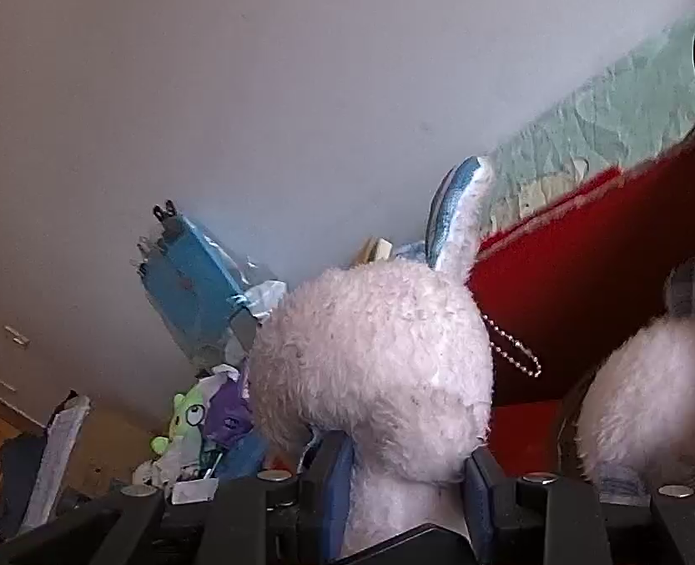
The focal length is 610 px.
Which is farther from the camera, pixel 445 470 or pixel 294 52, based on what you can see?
pixel 294 52

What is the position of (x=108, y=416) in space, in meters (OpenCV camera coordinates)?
(-0.521, 0.283, 1.266)

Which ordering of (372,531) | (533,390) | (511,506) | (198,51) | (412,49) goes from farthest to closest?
(198,51)
(412,49)
(533,390)
(372,531)
(511,506)

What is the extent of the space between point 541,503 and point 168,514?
6.0 centimetres

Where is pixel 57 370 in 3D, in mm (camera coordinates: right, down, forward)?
(-886, 260, 1740)

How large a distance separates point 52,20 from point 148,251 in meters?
0.440

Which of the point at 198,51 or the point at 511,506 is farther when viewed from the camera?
the point at 198,51

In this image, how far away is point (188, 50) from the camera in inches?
29.15

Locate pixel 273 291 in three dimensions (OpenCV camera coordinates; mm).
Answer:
(-114, 14, 961)

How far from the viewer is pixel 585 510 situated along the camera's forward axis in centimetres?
8.3

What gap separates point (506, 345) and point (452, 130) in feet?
1.445

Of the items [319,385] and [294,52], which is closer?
[319,385]

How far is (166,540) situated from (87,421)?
1.284m

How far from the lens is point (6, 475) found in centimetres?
123.6

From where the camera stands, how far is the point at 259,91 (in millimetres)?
759

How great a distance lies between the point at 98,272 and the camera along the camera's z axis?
1209 millimetres

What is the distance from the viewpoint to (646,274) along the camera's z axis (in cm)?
25.7

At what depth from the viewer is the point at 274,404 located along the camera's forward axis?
14.5cm

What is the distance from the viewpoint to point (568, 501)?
0.086m

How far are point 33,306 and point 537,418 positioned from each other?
1.464m

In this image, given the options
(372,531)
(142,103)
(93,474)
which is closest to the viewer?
(372,531)

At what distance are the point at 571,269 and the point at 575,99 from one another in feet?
1.300

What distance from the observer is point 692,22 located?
0.482 m
